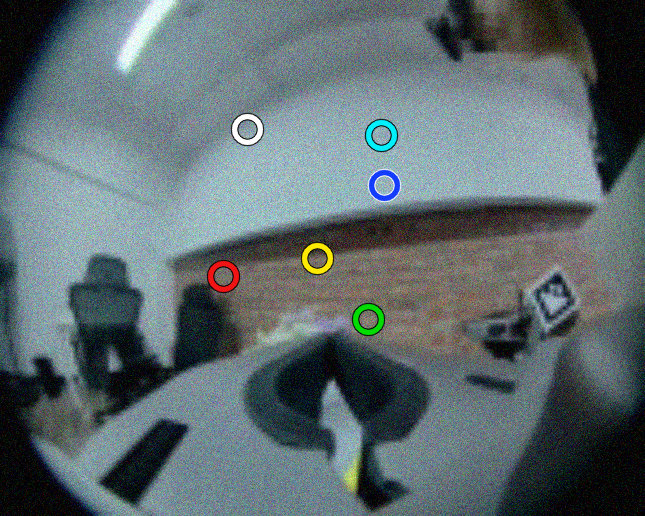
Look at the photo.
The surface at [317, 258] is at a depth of 79.5cm.
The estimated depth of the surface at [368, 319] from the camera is 66.1cm.
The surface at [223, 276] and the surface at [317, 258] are 80.8cm apart.
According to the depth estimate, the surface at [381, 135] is 63.6cm from the camera.
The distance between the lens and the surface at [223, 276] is 104.2cm.
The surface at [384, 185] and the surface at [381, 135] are 32.4cm apart.
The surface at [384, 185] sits 59.2cm from the camera.
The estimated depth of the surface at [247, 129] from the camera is 108.6cm.
